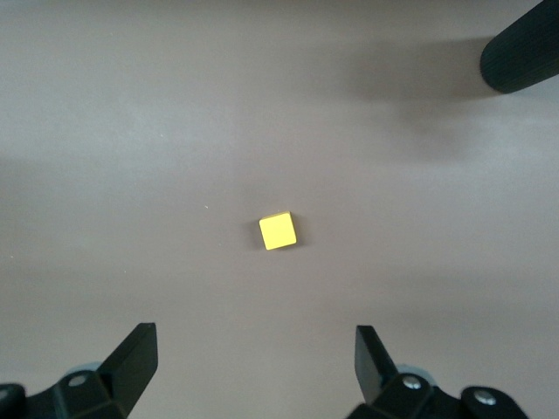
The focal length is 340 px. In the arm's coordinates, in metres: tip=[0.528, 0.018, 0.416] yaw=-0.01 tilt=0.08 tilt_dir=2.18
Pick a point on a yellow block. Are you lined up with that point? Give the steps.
Yellow block: at (278, 230)
Spot straight below the gripper: (284, 237)
Gap right in the picture ≈ -0.009 m
Gap up in the picture ≈ 0.011 m
Picture right, in the arm's axes = (cos(yaw), sin(yaw)) = (cos(-0.01), sin(-0.01)) = (1.000, -0.010)
Picture up, in the arm's axes = (-sin(yaw), cos(yaw)) = (0.010, 1.000)
Move = gap right * picture right + gap up * picture up = -0.009 * (1.000, -0.010) + 0.011 * (0.010, 1.000) = (-0.009, 0.011) m
New position = tip + move = (0.528, 0.018) + (-0.009, 0.011) = (0.519, 0.029) m
Length of the move = sqrt((-0.009)^2 + 0.011^2) = 0.014 m
Lined up (within 0.02 m)? 0.014 < 0.02, so yes
